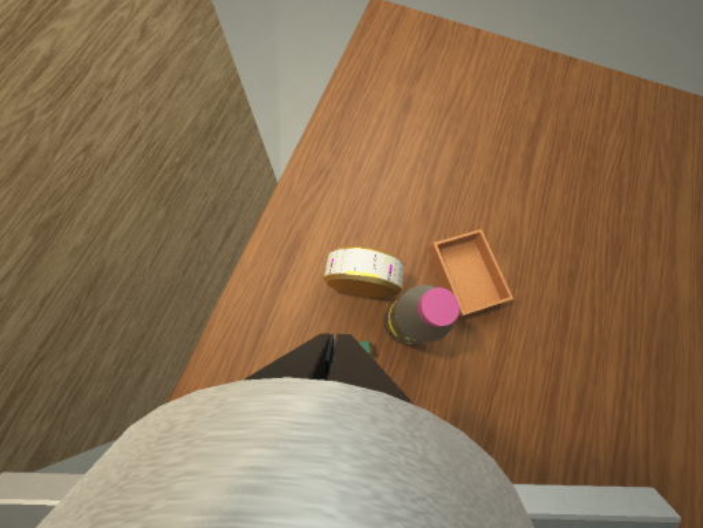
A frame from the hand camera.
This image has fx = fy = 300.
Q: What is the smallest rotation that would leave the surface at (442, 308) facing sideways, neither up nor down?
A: About 90 deg
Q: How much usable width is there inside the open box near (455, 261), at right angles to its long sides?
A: About 58 millimetres
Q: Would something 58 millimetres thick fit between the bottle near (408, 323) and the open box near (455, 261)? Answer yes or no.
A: No
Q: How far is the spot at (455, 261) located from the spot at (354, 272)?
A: About 159 millimetres
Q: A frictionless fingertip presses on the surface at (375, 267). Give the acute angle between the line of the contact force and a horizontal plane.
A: About 78 deg
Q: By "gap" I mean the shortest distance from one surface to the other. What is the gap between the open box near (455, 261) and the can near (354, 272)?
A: About 54 millimetres
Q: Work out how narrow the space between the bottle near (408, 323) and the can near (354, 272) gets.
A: About 5 millimetres
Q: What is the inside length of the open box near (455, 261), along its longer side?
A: About 85 millimetres
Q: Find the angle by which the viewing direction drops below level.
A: About 73 deg
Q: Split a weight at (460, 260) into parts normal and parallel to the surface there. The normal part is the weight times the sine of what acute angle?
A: About 90 deg
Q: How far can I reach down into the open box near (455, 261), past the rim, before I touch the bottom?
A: About 20 millimetres
